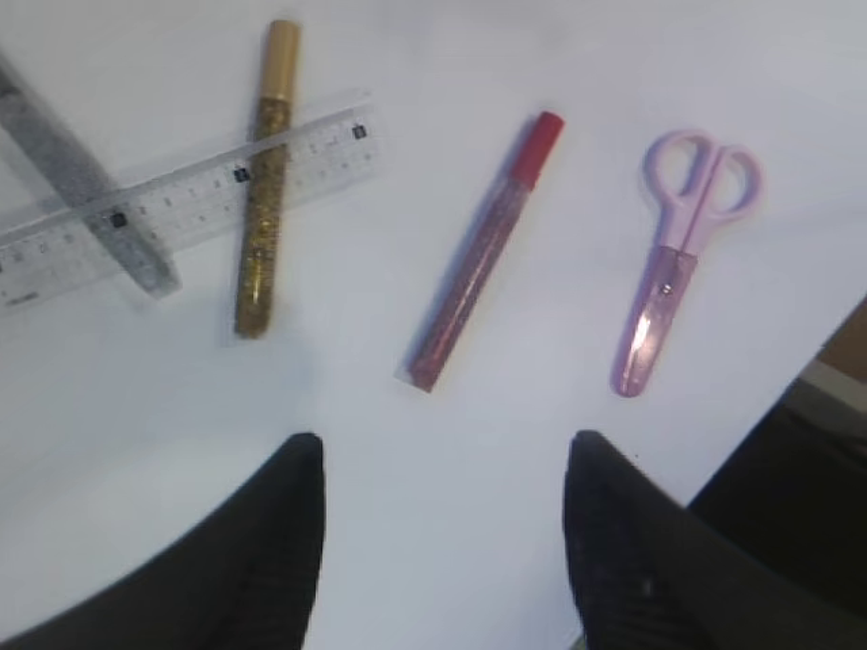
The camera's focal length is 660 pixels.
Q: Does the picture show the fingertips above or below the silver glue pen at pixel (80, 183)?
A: Below.
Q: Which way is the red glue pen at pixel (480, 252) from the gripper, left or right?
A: Right.
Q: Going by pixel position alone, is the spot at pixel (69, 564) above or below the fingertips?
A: Below.
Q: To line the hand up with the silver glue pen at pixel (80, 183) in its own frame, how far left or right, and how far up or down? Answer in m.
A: Left by 0.144 metres; up by 0.021 metres.
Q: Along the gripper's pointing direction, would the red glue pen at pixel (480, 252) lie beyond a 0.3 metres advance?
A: No.
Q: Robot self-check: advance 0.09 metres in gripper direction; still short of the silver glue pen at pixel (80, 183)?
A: Yes.
